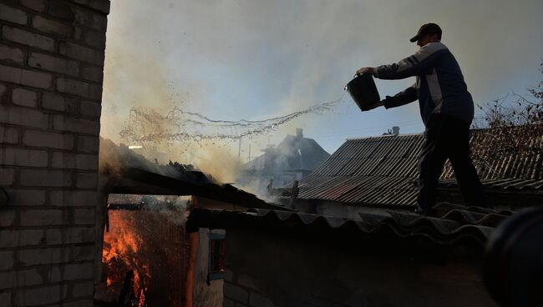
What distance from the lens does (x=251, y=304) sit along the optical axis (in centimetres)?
436

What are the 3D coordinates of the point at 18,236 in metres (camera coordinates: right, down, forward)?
(-2.60, 0.85, 3.72)

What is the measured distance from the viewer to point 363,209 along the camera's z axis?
18094mm

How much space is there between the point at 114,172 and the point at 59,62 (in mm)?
1585

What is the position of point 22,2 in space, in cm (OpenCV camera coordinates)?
(-268, -162, 389)

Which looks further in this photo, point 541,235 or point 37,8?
point 37,8

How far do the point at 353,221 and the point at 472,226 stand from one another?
2.87 ft

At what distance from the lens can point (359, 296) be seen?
330cm

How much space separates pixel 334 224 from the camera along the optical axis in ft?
10.4

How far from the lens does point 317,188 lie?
2233 cm

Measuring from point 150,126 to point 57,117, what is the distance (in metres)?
7.72

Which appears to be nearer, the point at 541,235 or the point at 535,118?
the point at 541,235

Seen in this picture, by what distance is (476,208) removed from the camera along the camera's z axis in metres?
4.16

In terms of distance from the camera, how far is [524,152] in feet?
57.9

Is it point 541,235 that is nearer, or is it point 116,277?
point 541,235

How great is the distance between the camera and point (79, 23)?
14.2 feet

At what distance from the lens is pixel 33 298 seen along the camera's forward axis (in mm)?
3781

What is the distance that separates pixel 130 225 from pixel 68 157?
8.40 m

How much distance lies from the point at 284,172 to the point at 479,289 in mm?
46096

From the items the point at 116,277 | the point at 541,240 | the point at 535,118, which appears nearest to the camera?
the point at 541,240

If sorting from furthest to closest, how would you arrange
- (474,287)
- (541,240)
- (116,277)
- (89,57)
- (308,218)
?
(116,277), (89,57), (308,218), (474,287), (541,240)

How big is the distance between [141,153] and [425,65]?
4.80 m

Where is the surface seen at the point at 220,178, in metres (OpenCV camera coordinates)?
(-1.21, 0.60, 8.49)
